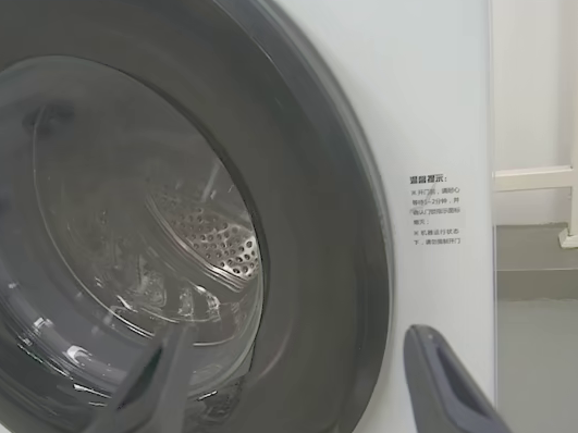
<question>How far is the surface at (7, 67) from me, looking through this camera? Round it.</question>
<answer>15 inches.</answer>
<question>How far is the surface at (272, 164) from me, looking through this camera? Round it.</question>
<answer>13 inches.</answer>
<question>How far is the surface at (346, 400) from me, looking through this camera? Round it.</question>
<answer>14 inches.</answer>
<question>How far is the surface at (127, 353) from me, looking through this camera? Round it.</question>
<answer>19 inches.</answer>
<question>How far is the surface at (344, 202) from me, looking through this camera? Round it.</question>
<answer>12 inches.</answer>
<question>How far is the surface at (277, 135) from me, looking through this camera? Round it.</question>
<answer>12 inches.</answer>
